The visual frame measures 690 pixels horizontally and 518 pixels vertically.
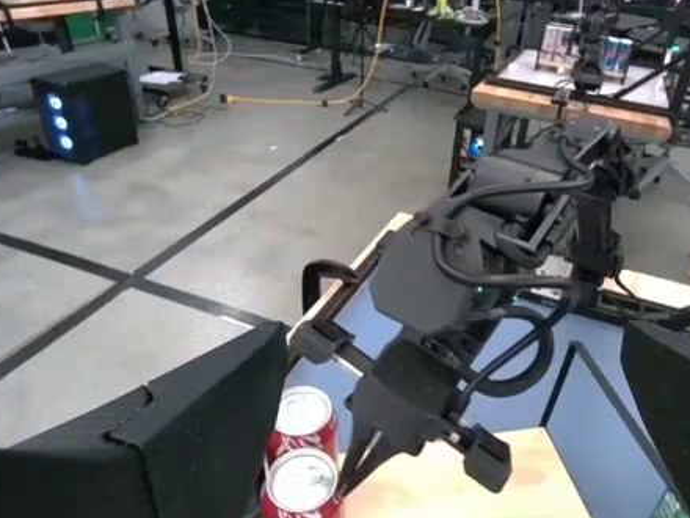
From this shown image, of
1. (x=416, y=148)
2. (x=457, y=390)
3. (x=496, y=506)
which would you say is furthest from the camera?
(x=416, y=148)

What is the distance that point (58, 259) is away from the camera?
2.376m

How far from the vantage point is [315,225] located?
2694 millimetres

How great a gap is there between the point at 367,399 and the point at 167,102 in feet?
13.627

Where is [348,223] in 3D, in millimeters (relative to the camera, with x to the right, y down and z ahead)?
(29, -188, 2722)

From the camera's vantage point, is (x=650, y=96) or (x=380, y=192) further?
(x=380, y=192)

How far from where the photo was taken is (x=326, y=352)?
1.260 feet

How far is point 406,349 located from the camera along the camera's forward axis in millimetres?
336

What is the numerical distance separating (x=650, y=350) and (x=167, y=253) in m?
2.487

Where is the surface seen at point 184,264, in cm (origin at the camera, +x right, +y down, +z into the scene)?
(-70.1, 2.4, 235.0)

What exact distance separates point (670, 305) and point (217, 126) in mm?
3524

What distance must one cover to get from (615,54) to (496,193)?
2523 mm

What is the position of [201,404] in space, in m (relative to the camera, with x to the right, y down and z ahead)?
(-0.020, 0.021, 0.075)

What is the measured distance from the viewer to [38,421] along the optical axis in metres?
1.658

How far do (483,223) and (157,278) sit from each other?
2135 millimetres

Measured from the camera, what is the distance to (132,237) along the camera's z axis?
2.525 m

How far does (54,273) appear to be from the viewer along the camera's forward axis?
2291mm

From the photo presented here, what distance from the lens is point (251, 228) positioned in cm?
264.1

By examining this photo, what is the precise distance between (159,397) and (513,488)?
542mm

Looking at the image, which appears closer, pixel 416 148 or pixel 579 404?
pixel 579 404

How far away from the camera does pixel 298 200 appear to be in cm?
293.4

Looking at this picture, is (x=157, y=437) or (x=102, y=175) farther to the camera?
(x=102, y=175)

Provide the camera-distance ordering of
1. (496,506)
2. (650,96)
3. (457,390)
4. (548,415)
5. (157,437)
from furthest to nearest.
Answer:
1. (650,96)
2. (548,415)
3. (496,506)
4. (457,390)
5. (157,437)
